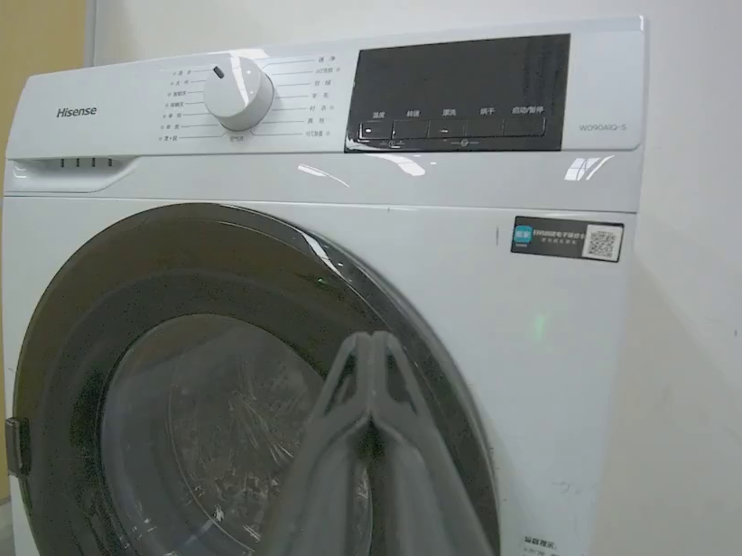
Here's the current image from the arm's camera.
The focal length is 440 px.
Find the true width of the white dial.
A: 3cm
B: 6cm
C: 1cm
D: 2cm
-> B
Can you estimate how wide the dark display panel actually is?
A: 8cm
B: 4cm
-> A
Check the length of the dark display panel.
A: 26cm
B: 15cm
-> B
